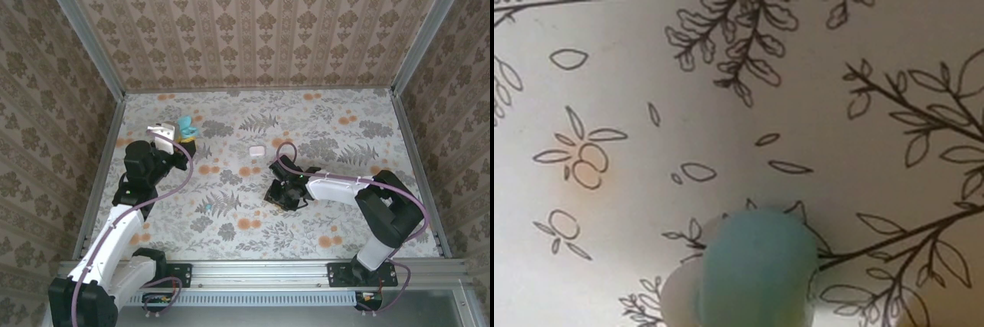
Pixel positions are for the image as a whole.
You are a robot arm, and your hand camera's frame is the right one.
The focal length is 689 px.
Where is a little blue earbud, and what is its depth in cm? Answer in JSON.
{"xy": [756, 292], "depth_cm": 8.5}
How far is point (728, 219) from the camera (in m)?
0.095
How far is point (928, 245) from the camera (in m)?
0.083
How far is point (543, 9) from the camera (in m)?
0.092
